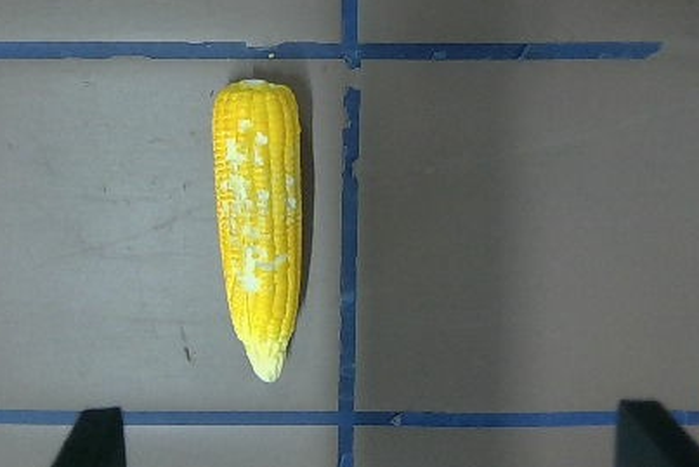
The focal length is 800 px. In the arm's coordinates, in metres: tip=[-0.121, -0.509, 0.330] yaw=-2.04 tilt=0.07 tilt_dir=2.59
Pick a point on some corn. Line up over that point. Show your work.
Corn: pixel (255, 127)
Spot straight below the gripper: (324, 134)
Error right in the picture ≈ -0.039 m
Error up in the picture ≈ 0.011 m
Picture right, in the arm's axes = (cos(yaw), sin(yaw)) = (cos(-2.04), sin(-2.04)) = (-0.452, -0.892)
Picture up, in the arm's axes = (-sin(yaw), cos(yaw)) = (0.892, -0.452)
Move = error right × picture right + error up × picture up = -0.039 × (-0.452, -0.892) + 0.011 × (0.892, -0.452) = (0.027, 0.030) m
Target = tip + move = (-0.121, -0.509) + (0.027, 0.030) = (-0.094, -0.479) m
Distance to move = √(0.027² + 0.030²) = 0.040 m
Lined up to begin with (within 0.02 m)? 0.040 ≥ 0.02, so no
